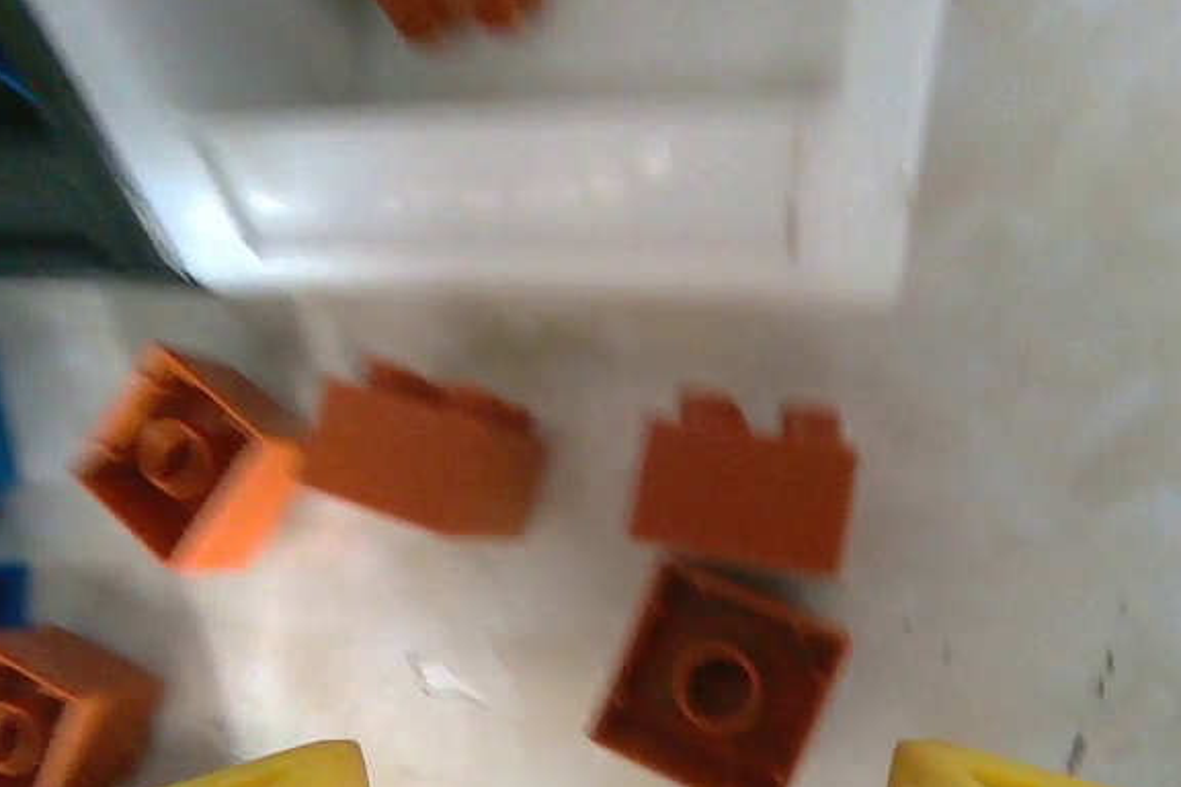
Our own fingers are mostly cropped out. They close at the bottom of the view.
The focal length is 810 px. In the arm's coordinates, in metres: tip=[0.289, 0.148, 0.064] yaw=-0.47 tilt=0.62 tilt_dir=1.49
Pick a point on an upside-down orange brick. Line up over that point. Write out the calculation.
Upside-down orange brick: at (720, 687)
Going straight down, the gripper lands at: (681, 729)
Offset right in the image ≈ 0.005 m
Offset up in the image ≈ 0.006 m
Image right, in the arm's axes = (cos(yaw), sin(yaw)) = (cos(-0.47), sin(-0.47)) = (0.892, -0.453)
Image up, in the arm's axes = (-sin(yaw), cos(yaw)) = (0.453, 0.892)
Move = offset right × image right + offset up × image up = 0.005 × (0.892, -0.453) + 0.006 × (0.453, 0.892) = (0.007, 0.003) m
Target = tip + move = (0.289, 0.148) + (0.007, 0.003) = (0.296, 0.151) m
Length of the move = √(0.007² + 0.003²) = 0.008 m
Lined up before moving (within 0.02 m)? 0.008 < 0.02, so yes
